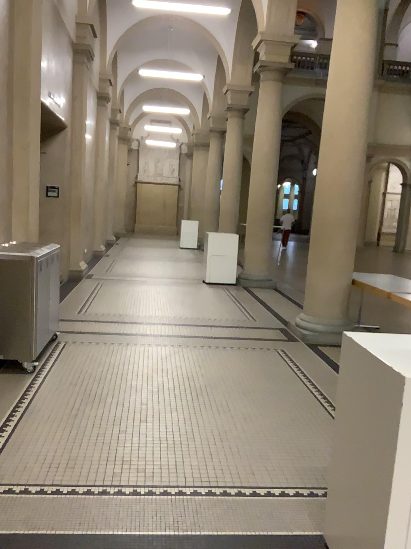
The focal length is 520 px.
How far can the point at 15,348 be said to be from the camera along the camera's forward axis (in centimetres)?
438

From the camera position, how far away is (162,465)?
2989 mm

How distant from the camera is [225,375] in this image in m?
4.66

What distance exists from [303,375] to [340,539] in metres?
2.67

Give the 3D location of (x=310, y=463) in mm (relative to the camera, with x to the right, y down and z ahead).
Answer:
(634, 1134, 3149)

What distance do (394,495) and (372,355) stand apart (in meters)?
0.48

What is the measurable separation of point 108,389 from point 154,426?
76 centimetres

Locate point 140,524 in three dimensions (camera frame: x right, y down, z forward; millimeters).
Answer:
(-305, 1161, 2418)

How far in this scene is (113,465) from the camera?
9.67 feet

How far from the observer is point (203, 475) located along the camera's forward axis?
9.56 ft

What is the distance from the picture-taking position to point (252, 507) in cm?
262

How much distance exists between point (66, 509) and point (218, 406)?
1626 millimetres

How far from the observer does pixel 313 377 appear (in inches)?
186

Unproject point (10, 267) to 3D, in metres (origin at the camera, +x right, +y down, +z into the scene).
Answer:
(-1.59, -0.06, 4.25)

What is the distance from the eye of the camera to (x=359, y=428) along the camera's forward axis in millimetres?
2014

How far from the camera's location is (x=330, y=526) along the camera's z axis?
2283 mm
